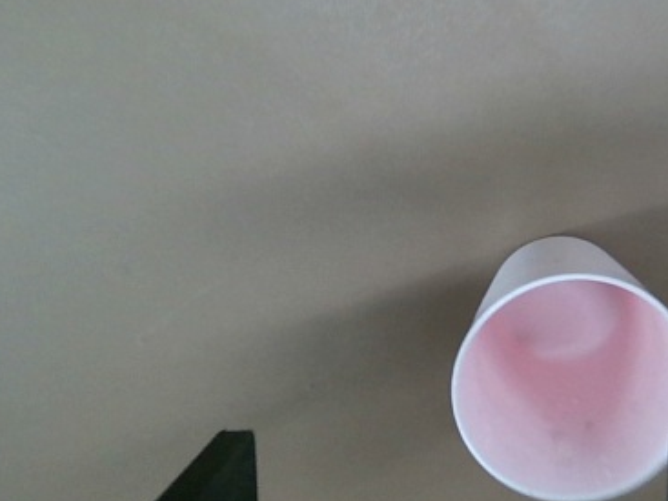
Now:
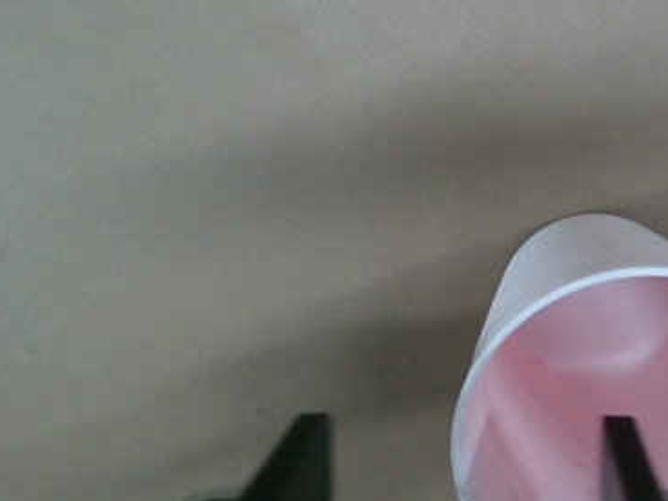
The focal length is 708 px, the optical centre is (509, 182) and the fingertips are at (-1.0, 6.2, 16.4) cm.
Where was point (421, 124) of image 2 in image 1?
[421, 163]
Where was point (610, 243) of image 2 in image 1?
[561, 258]
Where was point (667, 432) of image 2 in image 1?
[610, 395]
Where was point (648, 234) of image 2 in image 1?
[597, 251]
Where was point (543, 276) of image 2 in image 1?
[515, 278]
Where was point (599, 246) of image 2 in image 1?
[553, 261]
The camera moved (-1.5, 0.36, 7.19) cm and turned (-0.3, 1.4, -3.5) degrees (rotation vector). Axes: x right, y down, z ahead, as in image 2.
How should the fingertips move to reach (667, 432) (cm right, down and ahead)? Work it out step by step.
Same point in image 1: (610, 395)
Lens distortion: small
Without the rotation = (610, 395) rotated by (0.3, -1.4, 3.5) degrees = (579, 396)
Parallax in x = 579 - 667 = -88 px
Pixels from centre = 579 - 509 = 70 px
Depth = (focal length * move right - pixels from centre * move ahead) / parallax = (708 * (-1.5) - 70 * 7.19) / (-88) = (-1062 - 503.3) / (-88) = -1565.3 / (-88) = 17.8 cm
Right of the camera = (x - centre x) * depth / focal length = (667 - 509) * 17.8 / 708 = 4.0 cm
Down from the camera = (y - centre y) * depth / focal length = (432 - 182) * 17.8 / 708 = 6.3 cm
Offset = (right, down, depth) - fingertips = (4.0, 6.3, 17.8) - (-1.0, 6.2, 16.4) = (5.0, 0.1, 1.4) cm
Is that point where the fingertips would close? maybe
